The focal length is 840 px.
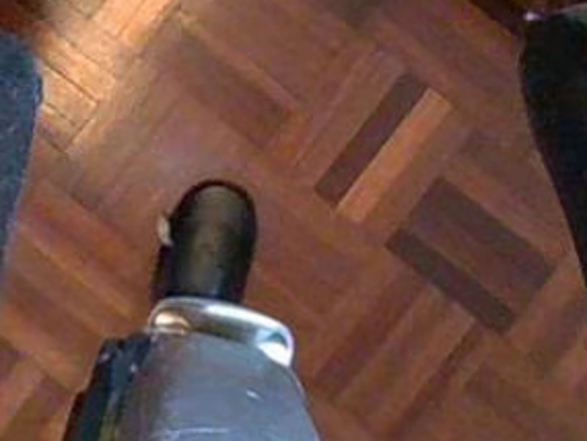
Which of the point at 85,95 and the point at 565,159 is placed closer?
the point at 565,159

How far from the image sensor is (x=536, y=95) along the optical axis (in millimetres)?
99

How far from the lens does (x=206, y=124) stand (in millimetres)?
646

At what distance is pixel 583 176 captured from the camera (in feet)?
0.291

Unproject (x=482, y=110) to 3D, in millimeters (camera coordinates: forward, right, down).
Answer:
(652, 149, -88)

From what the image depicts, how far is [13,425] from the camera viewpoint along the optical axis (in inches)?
26.29

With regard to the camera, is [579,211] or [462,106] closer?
[579,211]

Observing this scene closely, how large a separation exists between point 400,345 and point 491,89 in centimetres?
21.7

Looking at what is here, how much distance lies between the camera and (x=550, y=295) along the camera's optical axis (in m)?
0.678

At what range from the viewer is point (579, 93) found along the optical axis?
0.088 m

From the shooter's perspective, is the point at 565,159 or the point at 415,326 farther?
the point at 415,326

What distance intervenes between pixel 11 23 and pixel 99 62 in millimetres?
74

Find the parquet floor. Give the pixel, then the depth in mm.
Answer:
[301,19], 633 mm

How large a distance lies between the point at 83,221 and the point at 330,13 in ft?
0.826

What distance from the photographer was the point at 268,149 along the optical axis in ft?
2.138

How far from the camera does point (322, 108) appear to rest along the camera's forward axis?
0.648 meters

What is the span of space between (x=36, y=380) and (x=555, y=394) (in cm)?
41.2

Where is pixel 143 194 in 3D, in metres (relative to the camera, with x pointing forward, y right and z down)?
(0.651, -0.118, -0.021)
